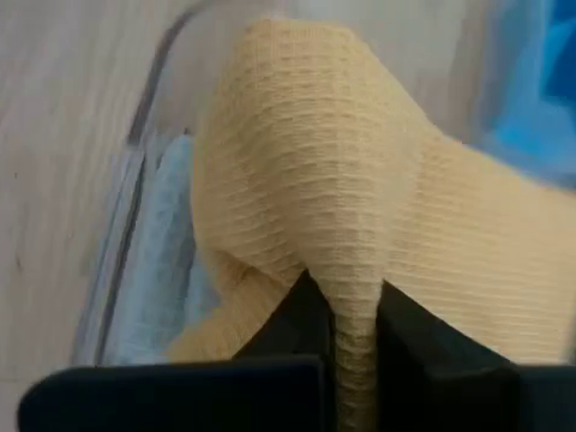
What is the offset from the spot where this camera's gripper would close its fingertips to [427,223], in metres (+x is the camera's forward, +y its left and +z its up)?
(0.019, -0.030, 0.017)

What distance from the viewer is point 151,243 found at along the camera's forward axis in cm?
19.0

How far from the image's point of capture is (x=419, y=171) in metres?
0.126

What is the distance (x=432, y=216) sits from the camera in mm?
129

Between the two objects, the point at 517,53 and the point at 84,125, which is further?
the point at 517,53

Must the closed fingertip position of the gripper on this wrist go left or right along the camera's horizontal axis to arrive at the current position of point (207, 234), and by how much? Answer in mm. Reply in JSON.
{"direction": "left", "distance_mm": 42}

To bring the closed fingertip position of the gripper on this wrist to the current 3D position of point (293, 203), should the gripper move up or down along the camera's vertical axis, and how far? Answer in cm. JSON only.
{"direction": "up", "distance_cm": 2.3}

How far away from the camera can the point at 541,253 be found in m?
0.152

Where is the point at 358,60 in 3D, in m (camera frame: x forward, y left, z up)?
(0.095, -0.017, 0.038)

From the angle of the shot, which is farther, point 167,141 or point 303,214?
point 167,141

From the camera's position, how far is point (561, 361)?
0.508 ft

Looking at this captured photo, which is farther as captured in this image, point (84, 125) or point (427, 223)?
point (84, 125)

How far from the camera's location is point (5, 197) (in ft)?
0.555

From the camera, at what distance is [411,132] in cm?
11.6

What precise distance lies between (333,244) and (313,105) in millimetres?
32

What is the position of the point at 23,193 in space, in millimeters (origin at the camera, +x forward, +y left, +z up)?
(172, 113, 9)

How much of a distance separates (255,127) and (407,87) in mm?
202

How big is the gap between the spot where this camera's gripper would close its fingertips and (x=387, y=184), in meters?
0.032

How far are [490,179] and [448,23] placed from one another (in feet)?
0.642

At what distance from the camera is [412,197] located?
124 millimetres

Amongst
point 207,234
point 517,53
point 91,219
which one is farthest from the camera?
point 517,53

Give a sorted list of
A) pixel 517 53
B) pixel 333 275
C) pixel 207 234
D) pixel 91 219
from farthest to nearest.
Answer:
pixel 517 53, pixel 91 219, pixel 207 234, pixel 333 275

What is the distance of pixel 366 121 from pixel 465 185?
2.58 inches

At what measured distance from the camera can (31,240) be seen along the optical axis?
17.2 centimetres

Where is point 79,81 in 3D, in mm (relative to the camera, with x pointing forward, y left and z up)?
(184, 95, 62)
